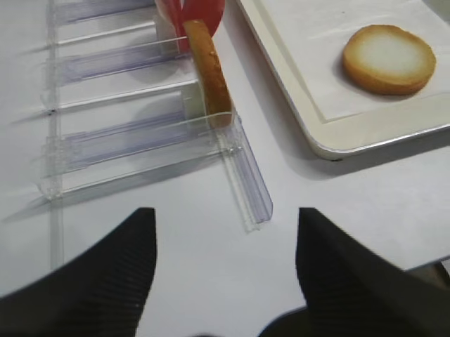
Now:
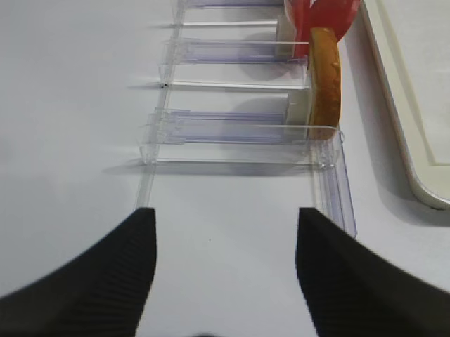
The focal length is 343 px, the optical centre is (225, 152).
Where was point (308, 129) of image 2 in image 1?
[208, 119]
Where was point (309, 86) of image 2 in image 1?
[197, 78]
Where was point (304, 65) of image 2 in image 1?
[191, 59]
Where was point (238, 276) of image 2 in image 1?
[176, 282]
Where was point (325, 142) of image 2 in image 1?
[228, 127]
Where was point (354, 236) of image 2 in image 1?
[271, 209]
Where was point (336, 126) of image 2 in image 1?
[230, 110]
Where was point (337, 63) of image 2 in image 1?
[213, 51]
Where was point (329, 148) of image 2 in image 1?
[233, 132]
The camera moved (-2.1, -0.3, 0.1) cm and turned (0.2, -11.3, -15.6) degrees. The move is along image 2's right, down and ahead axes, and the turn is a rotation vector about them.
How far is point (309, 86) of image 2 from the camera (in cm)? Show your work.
Same point in image 1: (197, 78)
Lens distortion: small
Without the rotation = (197, 78) rotated by (-0.2, 11.3, 15.6) degrees = (285, 83)
Disparity in x = 285 - 309 = -24 px
Pixels from centre = 285 - 225 = 60 px
Depth = (focal length · move right - pixels from centre · move ahead) / disparity = (343 · (-2.1) - 60 · 0.1) / (-24) = (-720.3 - 6) / (-24) = -726.3 / (-24) = 30.3 cm
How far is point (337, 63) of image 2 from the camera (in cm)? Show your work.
Same point in image 1: (213, 51)
Lens distortion: small
Without the rotation = (213, 51) rotated by (-0.2, 11.3, 15.6) degrees = (309, 60)
Disparity in x = 309 - 337 = -28 px
Pixels from centre = 309 - 225 = 84 px
Depth = (focal length · move right - pixels from centre · move ahead) / disparity = (343 · (-2.1) - 84 · 0.1) / (-28) = (-720.3 - 8.4) / (-28) = -728.7 / (-28) = 26.0 cm
